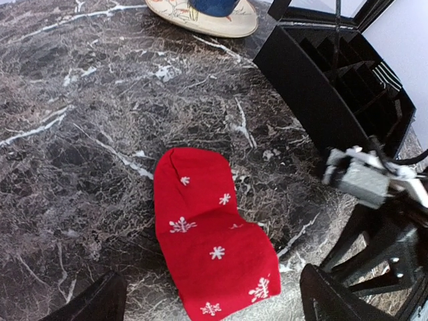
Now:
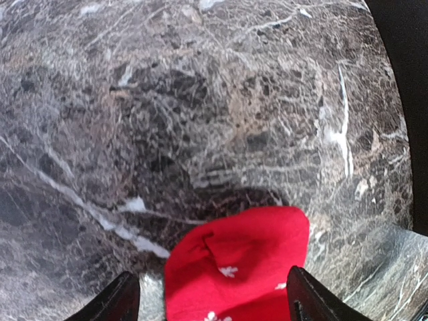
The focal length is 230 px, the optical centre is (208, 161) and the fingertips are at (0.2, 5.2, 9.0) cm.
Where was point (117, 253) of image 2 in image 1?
[129, 176]
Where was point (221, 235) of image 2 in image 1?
[179, 157]
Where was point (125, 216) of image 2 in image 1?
[135, 158]
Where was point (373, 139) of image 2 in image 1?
[268, 129]
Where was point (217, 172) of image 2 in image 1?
[175, 141]
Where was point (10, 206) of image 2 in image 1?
[76, 155]
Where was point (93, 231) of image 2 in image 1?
[119, 165]
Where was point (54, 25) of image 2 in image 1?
[104, 86]
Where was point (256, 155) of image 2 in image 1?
[193, 135]
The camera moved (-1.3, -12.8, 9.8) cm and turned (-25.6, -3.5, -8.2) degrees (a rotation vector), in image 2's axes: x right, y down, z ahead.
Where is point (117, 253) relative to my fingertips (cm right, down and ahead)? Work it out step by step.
In image 1: (129, 176)
Lens distortion: large, but it has little effect on this depth
With the camera's turn undone = (129, 176) rotated by (25.6, 3.5, 8.2) degrees = (145, 58)
Shift in y = 58 - 253 = -195 px
Pixels from centre = 58 - 161 = -103 px
Depth = (focal length · move down - pixels from centre · move ahead) / shift = (230 · (-12.8) - (-103) · 9.8) / (-195) = (-2944 - (-1009.4)) / (-195) = -1934.6 / (-195) = 9.9 cm
Right of the camera ≈ -4.4 cm
Down from the camera ≈ 4.4 cm
From the fingertips = (right, down, depth) - fingertips = (-4.4, 4.4, 9.9) - (0.2, 5.2, 9.0) = (-4.6, -0.8, 0.9) cm
Is that point where the fingertips would close? maybe
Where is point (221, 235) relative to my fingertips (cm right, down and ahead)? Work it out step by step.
In image 1: (179, 157)
Lens distortion: small
With the camera's turn undone = (179, 157) rotated by (25.6, 3.5, 8.2) degrees = (200, 43)
Shift in y = 43 - 235 = -192 px
Pixels from centre = 43 - 161 = -118 px
Depth = (focal length · move down - pixels from centre · move ahead) / shift = (230 · (-12.8) - (-118) · 9.8) / (-192) = (-2944 - (-1156.4)) / (-192) = -1787.6 / (-192) = 9.3 cm
Right of the camera = (x - centre x) · depth / focal length = (221 - 208) · 9.3 / 230 = 0.5 cm
Down from the camera = (y - centre y) · depth / focal length = (235 - 161) · 9.3 / 230 = 3.0 cm
From the fingertips = (right, down, depth) - fingertips = (0.5, 3.0, 9.3) - (0.2, 5.2, 9.0) = (0.3, -2.2, 0.3) cm
Is that point where the fingertips would close? maybe
